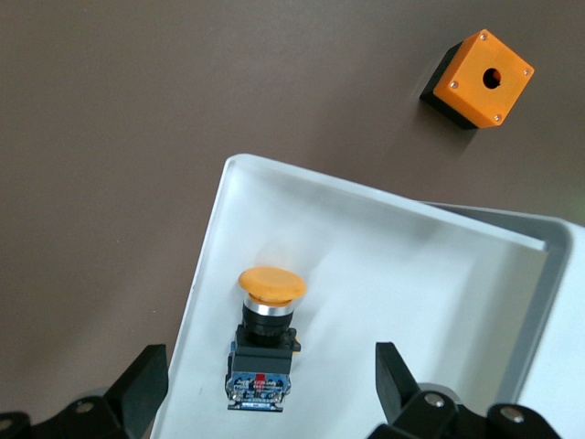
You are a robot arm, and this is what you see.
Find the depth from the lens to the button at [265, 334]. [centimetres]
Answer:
19.8
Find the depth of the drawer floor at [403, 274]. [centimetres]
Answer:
22.7
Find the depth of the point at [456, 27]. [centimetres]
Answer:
42.5
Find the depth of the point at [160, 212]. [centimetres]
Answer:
41.0
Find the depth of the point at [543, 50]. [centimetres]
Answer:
44.5
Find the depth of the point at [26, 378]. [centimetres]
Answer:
41.7
